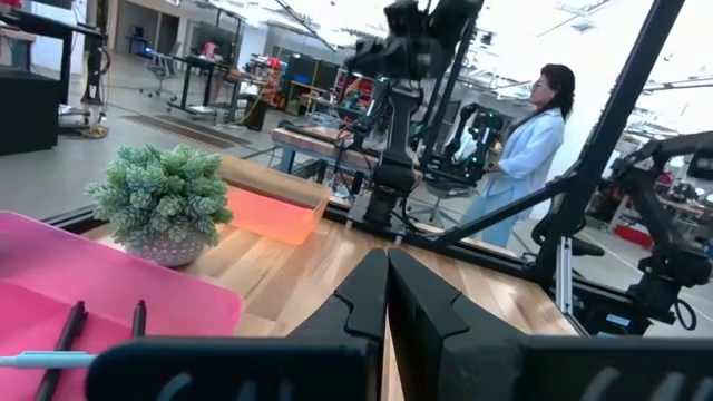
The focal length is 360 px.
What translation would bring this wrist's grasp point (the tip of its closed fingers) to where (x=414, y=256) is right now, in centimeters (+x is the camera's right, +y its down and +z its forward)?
(10.0, 8.5, 60.1)

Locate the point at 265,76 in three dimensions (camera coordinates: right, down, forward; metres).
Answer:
(-1.278, -1.745, 4.927)

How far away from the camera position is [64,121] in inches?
141.08

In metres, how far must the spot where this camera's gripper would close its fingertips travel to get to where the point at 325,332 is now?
0.053

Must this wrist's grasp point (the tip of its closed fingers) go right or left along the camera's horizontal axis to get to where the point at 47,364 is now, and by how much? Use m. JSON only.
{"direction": "left", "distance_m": 0.235}

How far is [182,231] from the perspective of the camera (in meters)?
0.390

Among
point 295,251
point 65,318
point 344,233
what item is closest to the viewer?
point 65,318

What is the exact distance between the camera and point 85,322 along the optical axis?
0.324 m

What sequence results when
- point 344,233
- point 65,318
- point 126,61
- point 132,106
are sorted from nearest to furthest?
1. point 65,318
2. point 344,233
3. point 132,106
4. point 126,61

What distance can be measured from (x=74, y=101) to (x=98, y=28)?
0.856m

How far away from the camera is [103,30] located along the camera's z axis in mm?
3833

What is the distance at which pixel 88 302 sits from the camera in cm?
33.7

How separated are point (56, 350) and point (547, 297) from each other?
736mm

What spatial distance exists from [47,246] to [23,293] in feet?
0.166

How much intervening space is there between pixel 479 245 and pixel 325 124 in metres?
1.682

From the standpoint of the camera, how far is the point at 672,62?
12.994ft

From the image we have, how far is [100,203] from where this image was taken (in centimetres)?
36.4

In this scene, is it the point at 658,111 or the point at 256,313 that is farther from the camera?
the point at 658,111

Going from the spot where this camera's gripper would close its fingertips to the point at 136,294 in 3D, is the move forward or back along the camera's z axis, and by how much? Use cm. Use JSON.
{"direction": "forward", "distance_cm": 22.2}

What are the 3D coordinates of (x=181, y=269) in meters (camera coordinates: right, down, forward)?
(-0.221, 0.081, 0.445)

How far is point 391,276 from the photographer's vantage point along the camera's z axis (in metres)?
0.090

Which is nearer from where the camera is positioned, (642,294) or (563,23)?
(642,294)

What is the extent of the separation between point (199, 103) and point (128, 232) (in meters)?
5.597

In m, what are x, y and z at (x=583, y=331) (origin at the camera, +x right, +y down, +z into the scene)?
(0.376, 0.214, 0.600)

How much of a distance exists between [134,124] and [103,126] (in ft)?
1.380

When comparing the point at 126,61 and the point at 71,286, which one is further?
the point at 126,61

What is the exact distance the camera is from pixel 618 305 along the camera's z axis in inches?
29.16
